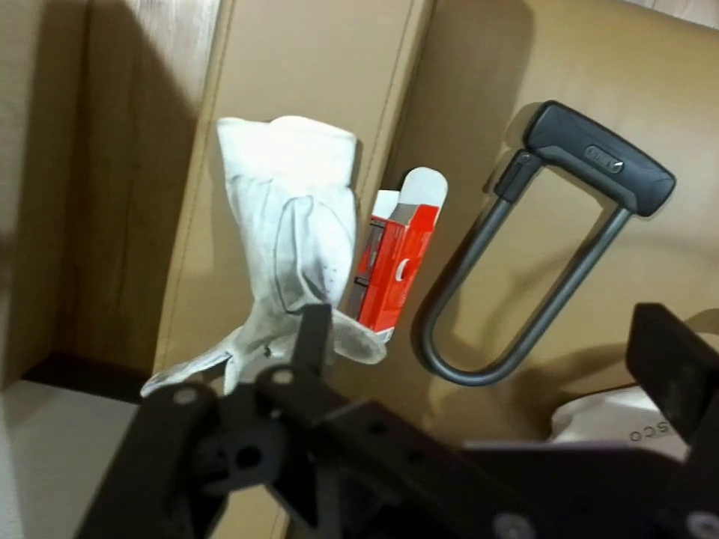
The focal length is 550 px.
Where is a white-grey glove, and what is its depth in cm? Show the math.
Location: (295, 225)
Opposite edges: (257, 122), (264, 358)
Size in the image = √((264 - 257)² + (358 - 122)²) = 236 px
Actual size ≈ 12.3 cm
Distance = focal length · actual size / size in the image = 550 · 12.3 / 236 = 28.7 cm
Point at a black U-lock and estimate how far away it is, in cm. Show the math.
Location: (598, 158)
Opposite edges: (466, 385), (614, 133)
Size in the image = √((614 - 466)² + (385 - 133)²) = 292 px
Actual size ≈ 27.8 cm
Distance = focal length · actual size / size in the image = 550 · 27.8 / 292 = 52.4 cm
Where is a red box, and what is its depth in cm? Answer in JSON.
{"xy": [398, 263], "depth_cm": 51.8}
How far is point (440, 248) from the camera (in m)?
0.54
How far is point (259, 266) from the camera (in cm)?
27.7
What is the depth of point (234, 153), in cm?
28.0
